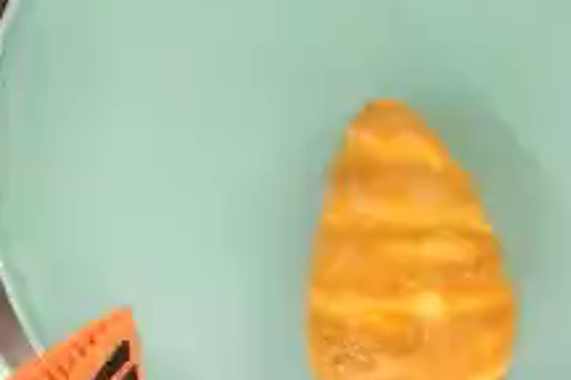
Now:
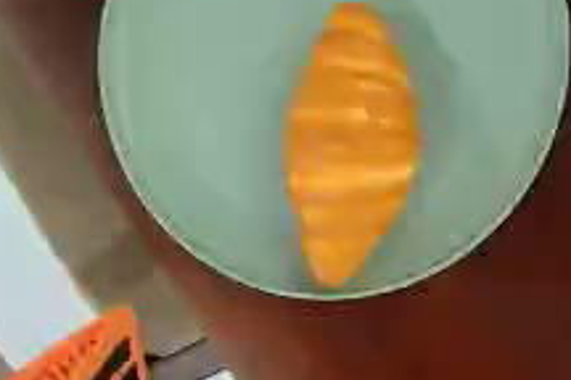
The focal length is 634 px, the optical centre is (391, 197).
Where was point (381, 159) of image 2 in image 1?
[467, 367]
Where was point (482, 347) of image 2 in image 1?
out of view
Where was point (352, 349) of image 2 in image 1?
out of view
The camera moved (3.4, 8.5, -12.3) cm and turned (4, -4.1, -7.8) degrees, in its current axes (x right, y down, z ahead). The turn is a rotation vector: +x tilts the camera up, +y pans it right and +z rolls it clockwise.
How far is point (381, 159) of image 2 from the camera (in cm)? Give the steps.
In image 1: (467, 367)
Lens distortion: small
Without the rotation = (467, 367) rotated by (-4, 4.1, 7.8) degrees = (488, 430)
Parallax in y = 430 - 159 = 271 px
Pixels from centre = 430 - 197 = 233 px
Depth = (focal length * move down - pixels from centre * move ahead) / parallax = (634 * 8.5 - 233 * (-12.3)) / 271 = (5389 - (-2865.9)) / 271 = 8254.9 / 271 = 30.5 cm
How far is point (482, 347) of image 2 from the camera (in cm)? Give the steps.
In image 1: out of view, so can't triangulate
Estimated depth: about 34.3 cm
